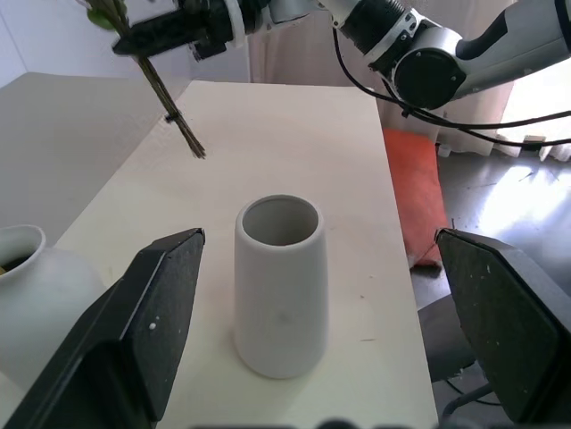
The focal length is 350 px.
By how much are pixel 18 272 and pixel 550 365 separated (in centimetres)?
24.3

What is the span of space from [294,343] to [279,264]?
81 mm

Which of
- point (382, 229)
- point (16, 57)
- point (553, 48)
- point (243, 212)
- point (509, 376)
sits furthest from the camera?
point (16, 57)

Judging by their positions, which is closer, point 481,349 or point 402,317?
point 481,349

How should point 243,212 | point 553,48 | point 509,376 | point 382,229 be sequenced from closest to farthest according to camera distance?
point 509,376 → point 243,212 → point 553,48 → point 382,229

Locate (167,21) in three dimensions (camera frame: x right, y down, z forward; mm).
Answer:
(-108, -177, 315)

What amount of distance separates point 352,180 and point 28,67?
83.0cm

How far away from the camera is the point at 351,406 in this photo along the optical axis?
266mm

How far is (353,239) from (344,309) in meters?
0.096

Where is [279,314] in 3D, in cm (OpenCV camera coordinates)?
(-0.4, 6.7, 24.0)

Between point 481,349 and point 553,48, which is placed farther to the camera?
point 553,48

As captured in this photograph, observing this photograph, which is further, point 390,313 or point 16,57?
point 16,57

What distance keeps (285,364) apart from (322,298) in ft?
0.199

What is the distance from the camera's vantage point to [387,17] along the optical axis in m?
0.338

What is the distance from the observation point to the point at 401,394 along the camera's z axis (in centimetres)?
27.3

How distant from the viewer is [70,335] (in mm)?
60

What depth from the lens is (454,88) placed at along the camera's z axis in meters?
0.349

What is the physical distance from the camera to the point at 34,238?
8.46 inches

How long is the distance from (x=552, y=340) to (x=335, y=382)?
246 mm

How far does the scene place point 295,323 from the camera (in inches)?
9.92

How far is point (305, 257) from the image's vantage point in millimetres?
223

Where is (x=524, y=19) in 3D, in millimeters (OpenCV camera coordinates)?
(210, -174, 305)

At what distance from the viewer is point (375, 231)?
1.341ft
